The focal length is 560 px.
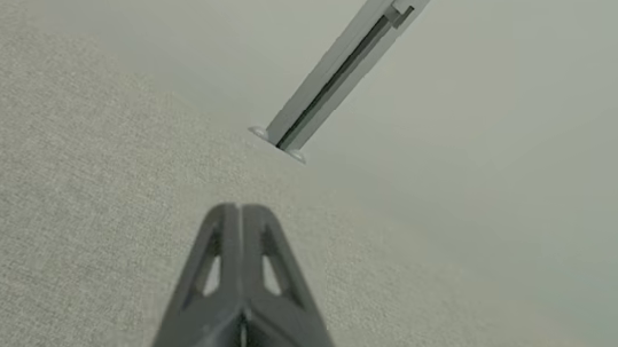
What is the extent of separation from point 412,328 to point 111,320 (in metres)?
0.221

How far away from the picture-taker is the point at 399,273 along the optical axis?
0.440m

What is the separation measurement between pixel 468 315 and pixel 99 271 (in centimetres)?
32.3

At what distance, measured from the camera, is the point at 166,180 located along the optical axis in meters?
0.328

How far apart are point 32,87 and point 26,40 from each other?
0.206ft

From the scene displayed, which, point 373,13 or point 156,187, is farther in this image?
point 373,13

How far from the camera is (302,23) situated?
776 mm

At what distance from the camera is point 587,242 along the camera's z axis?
985 mm

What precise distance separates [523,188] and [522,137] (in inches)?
3.62

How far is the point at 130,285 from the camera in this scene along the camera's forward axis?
24.6cm

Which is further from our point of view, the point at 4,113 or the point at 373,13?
the point at 373,13

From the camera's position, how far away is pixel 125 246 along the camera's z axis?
0.861ft

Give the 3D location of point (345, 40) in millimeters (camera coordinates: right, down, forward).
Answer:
(51, -185, 796)

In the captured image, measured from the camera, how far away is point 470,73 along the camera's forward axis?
32.66 inches

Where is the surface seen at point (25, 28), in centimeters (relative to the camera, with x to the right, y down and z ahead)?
(-19.3, -10.0, 36.8)

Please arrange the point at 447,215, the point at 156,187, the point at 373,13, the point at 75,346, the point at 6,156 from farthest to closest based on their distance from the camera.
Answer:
1. the point at 447,215
2. the point at 373,13
3. the point at 156,187
4. the point at 6,156
5. the point at 75,346

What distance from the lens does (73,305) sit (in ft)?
0.722

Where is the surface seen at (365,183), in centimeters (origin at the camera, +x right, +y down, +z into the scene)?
(8.9, 1.7, 91.0)

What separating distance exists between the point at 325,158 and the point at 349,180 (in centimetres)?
5.4

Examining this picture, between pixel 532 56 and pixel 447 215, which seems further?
pixel 447 215

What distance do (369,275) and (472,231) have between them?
0.611 m

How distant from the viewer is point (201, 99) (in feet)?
2.686

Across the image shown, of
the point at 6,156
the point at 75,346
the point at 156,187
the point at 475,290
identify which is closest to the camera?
the point at 75,346
